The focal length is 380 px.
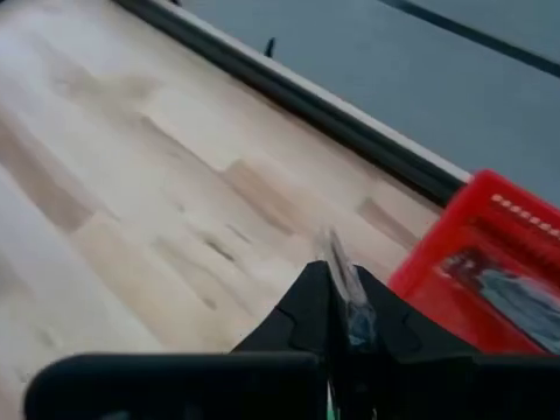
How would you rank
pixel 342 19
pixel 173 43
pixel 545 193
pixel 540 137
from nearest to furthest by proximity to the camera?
pixel 173 43 → pixel 545 193 → pixel 540 137 → pixel 342 19

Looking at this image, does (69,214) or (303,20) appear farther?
(303,20)

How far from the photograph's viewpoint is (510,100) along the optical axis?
1.450 meters

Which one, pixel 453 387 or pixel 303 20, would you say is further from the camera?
pixel 303 20

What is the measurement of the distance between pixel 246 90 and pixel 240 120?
41 millimetres

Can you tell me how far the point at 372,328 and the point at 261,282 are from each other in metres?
0.231

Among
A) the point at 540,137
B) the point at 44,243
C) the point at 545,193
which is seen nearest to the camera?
the point at 44,243

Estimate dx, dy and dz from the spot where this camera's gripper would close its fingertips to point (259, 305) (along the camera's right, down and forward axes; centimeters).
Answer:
(-3.1, 5.3, 17.8)

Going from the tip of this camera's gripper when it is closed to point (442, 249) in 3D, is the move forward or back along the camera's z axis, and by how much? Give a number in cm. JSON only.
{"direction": "forward", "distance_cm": 17.2}

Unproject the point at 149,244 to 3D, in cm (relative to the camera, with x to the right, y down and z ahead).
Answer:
(-10.8, 2.9, 32.1)

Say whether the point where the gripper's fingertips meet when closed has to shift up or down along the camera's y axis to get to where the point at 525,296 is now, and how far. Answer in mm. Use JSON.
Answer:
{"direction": "down", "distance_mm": 35}

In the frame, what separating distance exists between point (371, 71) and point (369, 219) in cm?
145.4

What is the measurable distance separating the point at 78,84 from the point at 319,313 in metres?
0.450

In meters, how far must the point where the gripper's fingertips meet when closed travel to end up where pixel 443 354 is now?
0.053

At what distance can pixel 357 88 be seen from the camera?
1.561m

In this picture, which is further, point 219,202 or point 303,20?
point 303,20

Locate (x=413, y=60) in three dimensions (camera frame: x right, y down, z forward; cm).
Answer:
(57.9, -64.9, 161.2)

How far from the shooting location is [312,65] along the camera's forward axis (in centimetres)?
165.0

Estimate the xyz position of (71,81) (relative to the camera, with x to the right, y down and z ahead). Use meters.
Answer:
(-0.231, -0.143, 0.430)

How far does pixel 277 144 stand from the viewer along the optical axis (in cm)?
36.0

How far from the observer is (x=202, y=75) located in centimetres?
41.6

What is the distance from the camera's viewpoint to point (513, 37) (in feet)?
5.323

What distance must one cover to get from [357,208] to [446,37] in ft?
5.558

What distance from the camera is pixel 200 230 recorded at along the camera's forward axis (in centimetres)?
32.3

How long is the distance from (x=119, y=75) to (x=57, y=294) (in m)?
0.248

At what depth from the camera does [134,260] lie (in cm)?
31.5

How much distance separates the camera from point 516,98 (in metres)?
1.454
